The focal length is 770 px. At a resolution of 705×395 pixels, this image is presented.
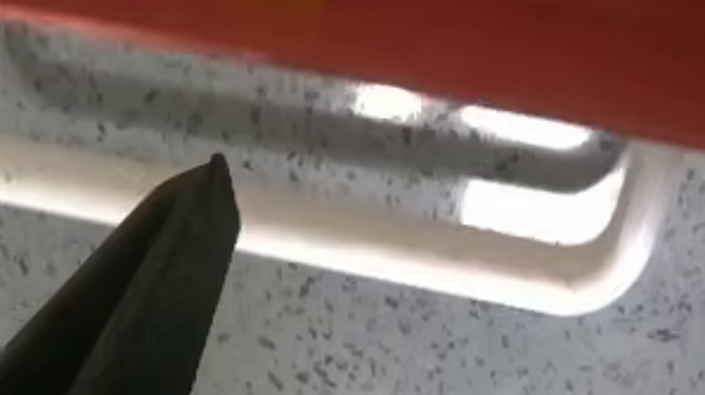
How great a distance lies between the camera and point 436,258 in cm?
15.5

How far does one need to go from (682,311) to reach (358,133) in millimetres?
90

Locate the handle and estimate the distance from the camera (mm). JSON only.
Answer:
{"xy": [294, 204], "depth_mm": 173}

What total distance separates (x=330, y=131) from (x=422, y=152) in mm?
22

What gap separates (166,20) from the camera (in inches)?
4.35

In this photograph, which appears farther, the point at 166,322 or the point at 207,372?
the point at 207,372

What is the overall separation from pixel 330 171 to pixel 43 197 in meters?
0.06

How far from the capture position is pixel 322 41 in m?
0.11

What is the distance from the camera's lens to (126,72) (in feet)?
0.61

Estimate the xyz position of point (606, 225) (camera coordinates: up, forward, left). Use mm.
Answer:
(-6, 157, -54)

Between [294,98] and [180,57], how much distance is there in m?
0.03

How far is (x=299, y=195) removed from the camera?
0.19m

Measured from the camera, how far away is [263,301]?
0.681ft

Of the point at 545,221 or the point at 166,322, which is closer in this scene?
the point at 166,322

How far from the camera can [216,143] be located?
0.19m

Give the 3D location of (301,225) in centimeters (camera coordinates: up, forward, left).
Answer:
(-0.6, 16.3, 1.0)

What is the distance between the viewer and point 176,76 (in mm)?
184

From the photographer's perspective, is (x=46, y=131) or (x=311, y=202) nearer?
(x=311, y=202)
